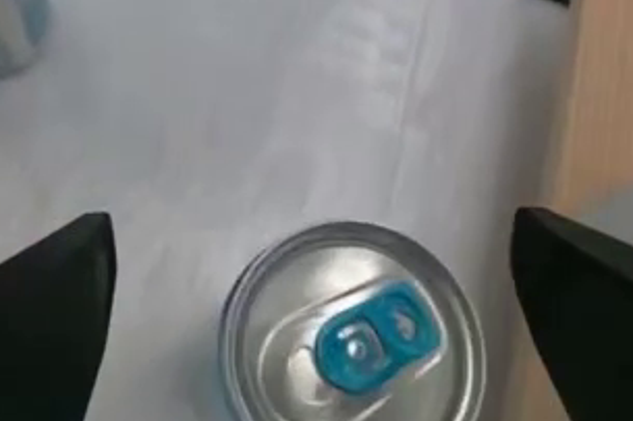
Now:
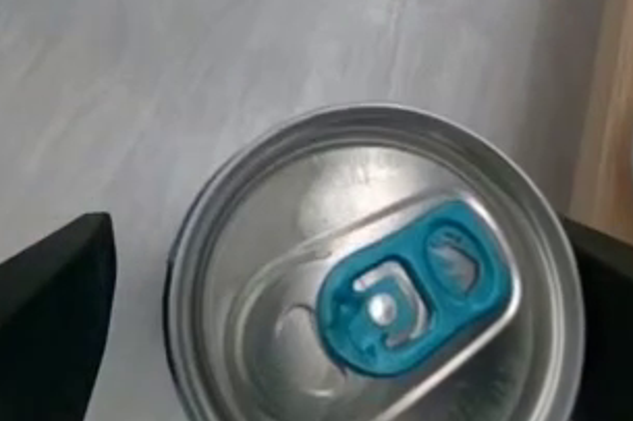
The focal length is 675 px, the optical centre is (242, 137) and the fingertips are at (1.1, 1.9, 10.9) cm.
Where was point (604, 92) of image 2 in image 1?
[547, 202]
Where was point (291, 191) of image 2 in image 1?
[298, 273]
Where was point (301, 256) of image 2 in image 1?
[304, 315]
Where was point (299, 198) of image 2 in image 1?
[304, 277]
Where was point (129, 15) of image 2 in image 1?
[168, 133]
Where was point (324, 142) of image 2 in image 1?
[320, 242]
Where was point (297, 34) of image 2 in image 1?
[307, 147]
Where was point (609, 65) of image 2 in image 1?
[550, 182]
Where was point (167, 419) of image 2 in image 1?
out of view
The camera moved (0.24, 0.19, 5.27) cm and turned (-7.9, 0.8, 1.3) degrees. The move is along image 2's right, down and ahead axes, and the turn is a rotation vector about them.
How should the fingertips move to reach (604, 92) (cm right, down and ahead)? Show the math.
In image 1: (547, 202)
Lens distortion: small
Corrected for the turn = (547, 202) rotated by (7.9, -0.8, -1.3) degrees = (535, 102)
Parallax in x = 535 - 604 = -69 px
Pixels from centre = 535 - 242 = 293 px
Depth = (focal length * move right - pixels from centre * move ahead) / parallax = (675 * 0.24 - 293 * 5.27) / (-69) = (162 - 1544.11) / (-69) = -1382.11 / (-69) = 20.0 cm
Right of the camera ≈ 10.9 cm
Down from the camera ≈ -1.4 cm
Offset = (right, down, depth) - fingertips = (10.9, -1.4, 20.0) - (1.1, 1.9, 10.9) = (9.8, -3.3, 9.1) cm
Between the fingers? no
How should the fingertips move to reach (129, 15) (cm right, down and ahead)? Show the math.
In image 1: (168, 133)
Lens distortion: small
Corrected for the turn = (168, 133) rotated by (7.9, -0.8, -1.3) degrees = (156, 41)
Parallax in x = 156 - 129 = 27 px
Pixels from centre = 156 - 242 = -86 px
Depth = (focal length * move right - pixels from centre * move ahead) / parallax = (675 * 0.24 - (-86) * 5.27) / 27 = (162 - (-453.22)) / 27 = 615.22 / 27 = 22.8 cm
Right of the camera = (x - centre x) * depth / focal length = (129 - 242) * 22.8 / 675 = -3.8 cm
Down from the camera = (y - centre y) * depth / focal length = (15 - 137) * 22.8 / 675 = -4.1 cm
Offset = (right, down, depth) - fingertips = (-3.8, -4.1, 22.8) - (1.1, 1.9, 10.9) = (-4.9, -6.0, 11.9) cm
Between the fingers? no
